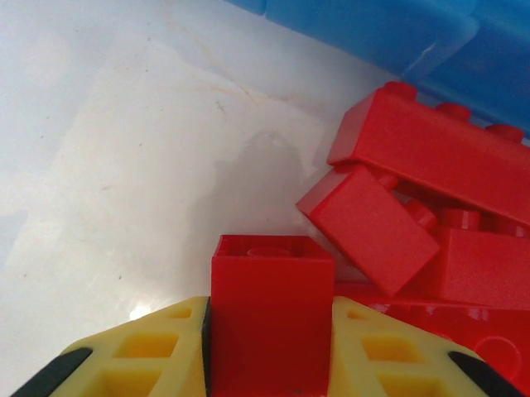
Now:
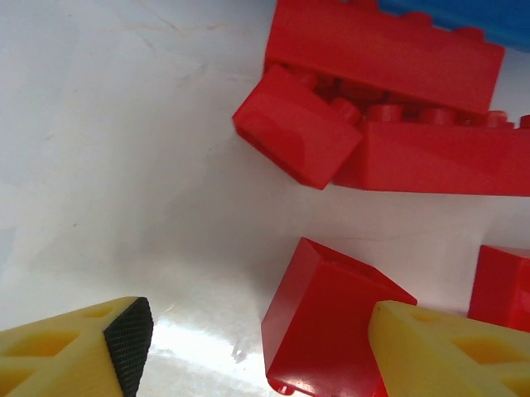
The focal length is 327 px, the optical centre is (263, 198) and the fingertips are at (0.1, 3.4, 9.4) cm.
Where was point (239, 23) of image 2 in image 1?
[313, 98]
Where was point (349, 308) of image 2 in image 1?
out of view
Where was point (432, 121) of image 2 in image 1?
[512, 233]
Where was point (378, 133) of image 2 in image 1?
[458, 244]
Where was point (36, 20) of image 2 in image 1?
[115, 72]
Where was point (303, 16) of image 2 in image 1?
[396, 120]
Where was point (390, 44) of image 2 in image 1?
[478, 157]
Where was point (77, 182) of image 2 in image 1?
[131, 233]
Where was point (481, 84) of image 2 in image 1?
out of view
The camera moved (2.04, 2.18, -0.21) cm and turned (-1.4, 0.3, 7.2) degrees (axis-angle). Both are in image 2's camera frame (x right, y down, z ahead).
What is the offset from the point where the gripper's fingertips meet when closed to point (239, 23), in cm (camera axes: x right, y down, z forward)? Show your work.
Match in image 1: (313, 98)
Lens distortion: small
With the camera's turn undone = (313, 98) rotated by (1.4, -0.3, -7.2) degrees = (298, 84)
Parallax in y = 84 - 23 = 61 px
Pixels from centre = 84 - 198 = -114 px
Depth = (focal length * move down - pixels from centre * move ahead) / parallax = (327 * 2.18 - (-114) * (-0.21)) / 61 = (712.86 - 23.94) / 61 = 688.92 / 61 = 11.3 cm
Right of the camera = (x - centre x) * depth / focal length = (239 - 263) * 11.3 / 327 = -0.8 cm
Down from the camera = (y - centre y) * depth / focal length = (23 - 198) * 11.3 / 327 = -6.0 cm
Offset = (right, down, depth) - fingertips = (-0.8, -6.0, 11.3) - (0.1, 3.4, 9.4) = (-0.9, -9.4, 1.9) cm
Would closing now pinch that exact spot? no
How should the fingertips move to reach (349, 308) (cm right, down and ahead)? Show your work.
Match in image 1: out of view, so can't triangulate
Estimated depth: about 8.9 cm
Right of the camera = (x - centre x) * depth / focal length = (349 - 263) * 8.9 / 327 = 2.3 cm
Down from the camera = (y - centre y) * depth / focal length = (308 - 198) * 8.9 / 327 = 3.0 cm
Offset = (right, down, depth) - fingertips = (2.3, 3.0, 8.9) - (0.1, 3.4, 9.4) = (2.2, -0.4, -0.5) cm
Would closing now pinch that exact spot? maybe
